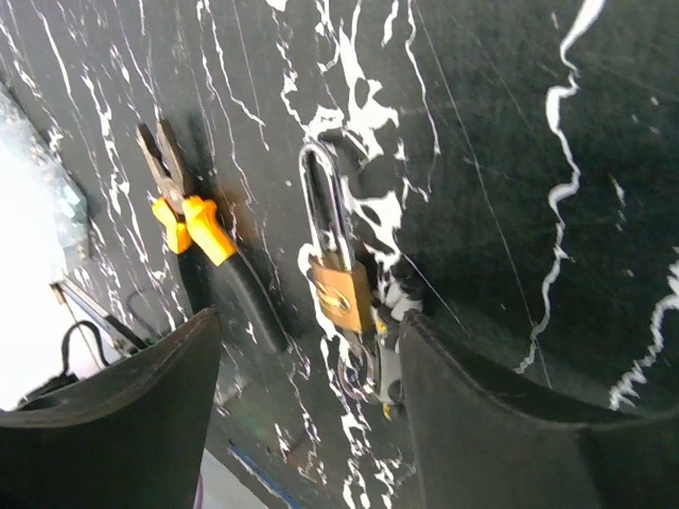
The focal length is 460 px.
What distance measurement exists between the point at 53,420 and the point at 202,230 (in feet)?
0.60

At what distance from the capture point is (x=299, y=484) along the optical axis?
0.36m

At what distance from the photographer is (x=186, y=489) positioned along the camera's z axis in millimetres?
107

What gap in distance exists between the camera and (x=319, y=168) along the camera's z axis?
17.5cm

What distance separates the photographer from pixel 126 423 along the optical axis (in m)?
0.07

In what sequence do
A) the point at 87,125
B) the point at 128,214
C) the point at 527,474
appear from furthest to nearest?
the point at 128,214 > the point at 87,125 > the point at 527,474

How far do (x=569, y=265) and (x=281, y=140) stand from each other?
0.11m

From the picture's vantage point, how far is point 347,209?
0.17 m

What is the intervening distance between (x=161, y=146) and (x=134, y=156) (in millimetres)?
46

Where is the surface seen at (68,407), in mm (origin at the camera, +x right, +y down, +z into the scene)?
(-42, 24, 68)

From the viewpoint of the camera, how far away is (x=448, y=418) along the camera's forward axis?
0.318 ft

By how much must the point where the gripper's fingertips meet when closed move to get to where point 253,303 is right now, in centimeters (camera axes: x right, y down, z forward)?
(-3.0, 0.7, 9.2)

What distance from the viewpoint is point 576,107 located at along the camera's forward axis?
4.24 inches

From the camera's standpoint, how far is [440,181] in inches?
5.57

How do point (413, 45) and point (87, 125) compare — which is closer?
point (413, 45)

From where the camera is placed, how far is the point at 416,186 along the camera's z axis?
14.8cm

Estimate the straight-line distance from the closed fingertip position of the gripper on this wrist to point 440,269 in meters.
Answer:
0.05

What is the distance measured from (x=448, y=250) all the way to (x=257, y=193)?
9.8cm

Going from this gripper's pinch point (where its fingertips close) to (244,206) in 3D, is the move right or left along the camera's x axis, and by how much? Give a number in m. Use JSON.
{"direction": "left", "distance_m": 0.031}

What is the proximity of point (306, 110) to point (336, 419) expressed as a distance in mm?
174

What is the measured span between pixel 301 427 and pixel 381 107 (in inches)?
8.93

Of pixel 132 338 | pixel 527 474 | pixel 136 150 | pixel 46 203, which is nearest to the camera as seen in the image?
pixel 527 474

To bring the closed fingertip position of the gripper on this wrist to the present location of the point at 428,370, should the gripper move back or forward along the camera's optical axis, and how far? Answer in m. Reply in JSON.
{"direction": "back", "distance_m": 0.036}

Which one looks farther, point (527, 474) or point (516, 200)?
point (516, 200)

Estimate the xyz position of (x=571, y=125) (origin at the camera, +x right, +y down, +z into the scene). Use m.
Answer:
(0.054, -0.030, 0.110)

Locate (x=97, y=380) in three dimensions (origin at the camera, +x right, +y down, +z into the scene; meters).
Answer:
(-0.048, 0.025, 0.087)
